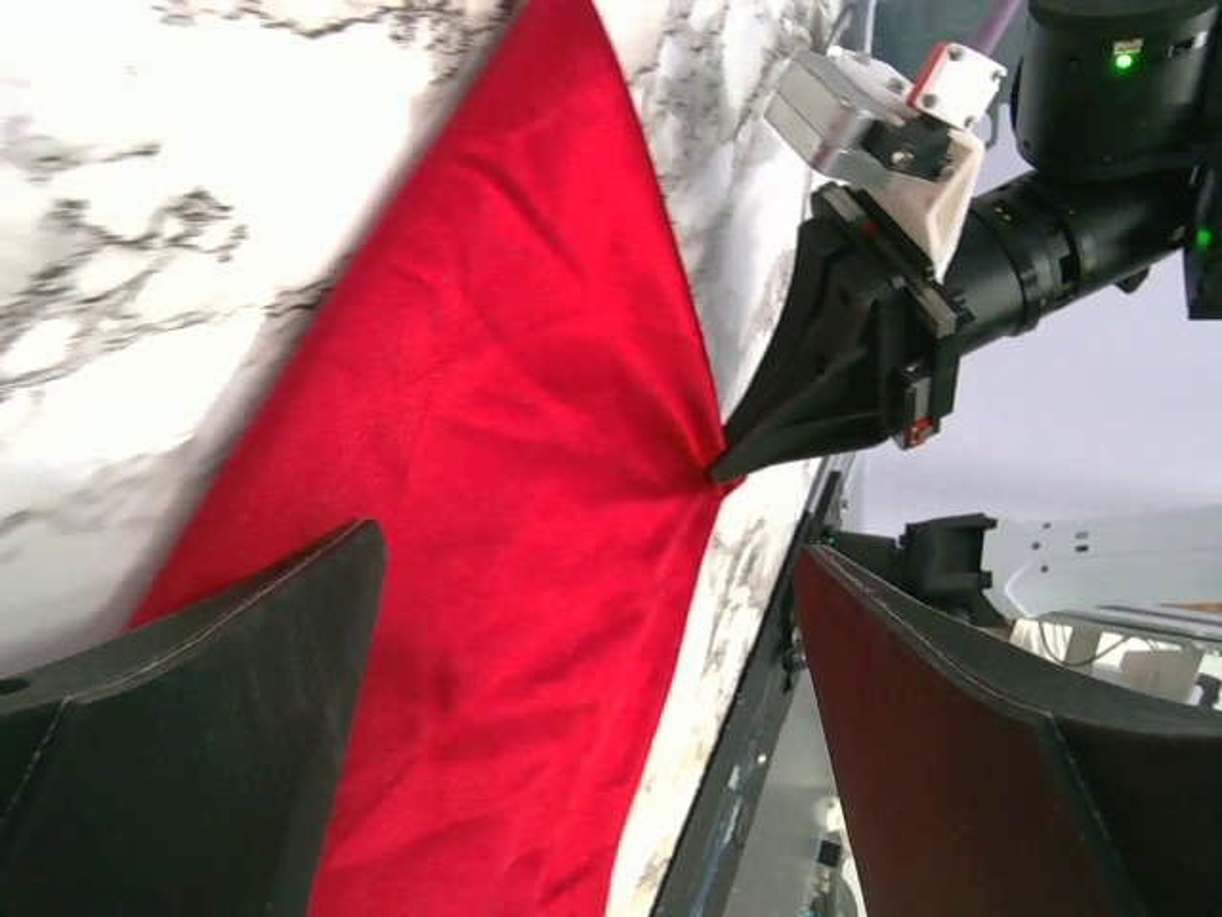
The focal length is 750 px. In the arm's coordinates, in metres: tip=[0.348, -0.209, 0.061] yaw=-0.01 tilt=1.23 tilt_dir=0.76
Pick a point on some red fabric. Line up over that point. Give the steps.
Red fabric: at (493, 392)
Going straight down, the gripper lands at: (415, 538)
Error right in the picture ≈ 0.028 m
Error up in the picture ≈ 0.031 m
Picture right, in the arm's axes = (cos(yaw), sin(yaw)) = (cos(-0.01), sin(-0.01)) = (1.000, -0.010)
Picture up, in the arm's axes = (-sin(yaw), cos(yaw)) = (0.010, 1.000)
Move = error right × picture right + error up × picture up = 0.028 × (1.000, -0.010) + 0.031 × (0.010, 1.000) = (0.028, 0.031) m
Goal = tip + move = (0.348, -0.209) + (0.028, 0.031) = (0.376, -0.178) m
Distance to move = √(0.028² + 0.031²) = 0.042 m
Lined up before moving (within 0.02 m)? 0.042 ≥ 0.02, so no
